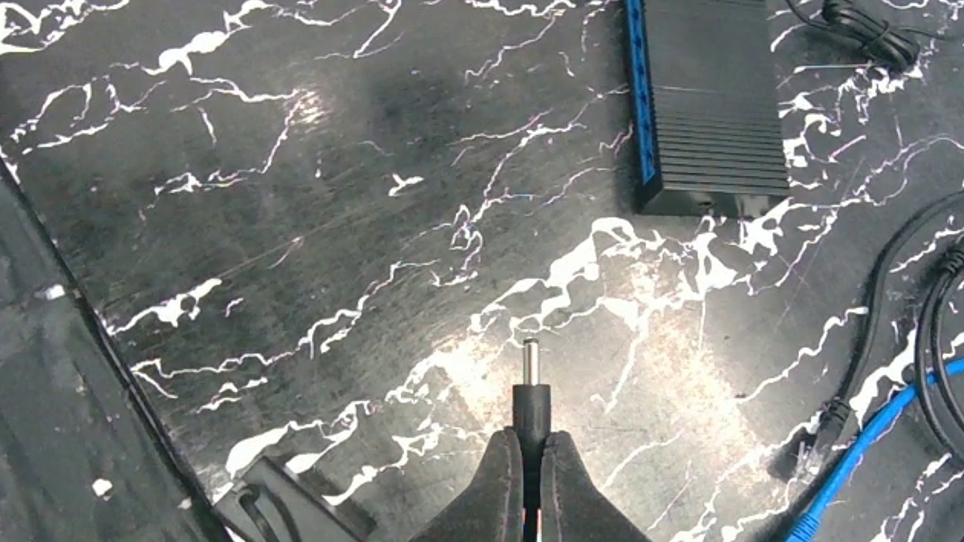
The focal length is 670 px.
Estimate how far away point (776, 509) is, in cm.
31.0
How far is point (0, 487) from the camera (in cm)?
23.9
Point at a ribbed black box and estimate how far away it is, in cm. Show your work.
Position in the image: (710, 150)
Opposite edges: (633, 104), (775, 97)
Apparent span = sqrt((775 - 633)^2 + (104 - 97)^2) = 142 px
Actual span: about 6.8 cm
Depth = focal length * actual span / apparent span = 670 * 6.8 / 142 = 32.1 cm
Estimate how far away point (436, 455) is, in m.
0.277
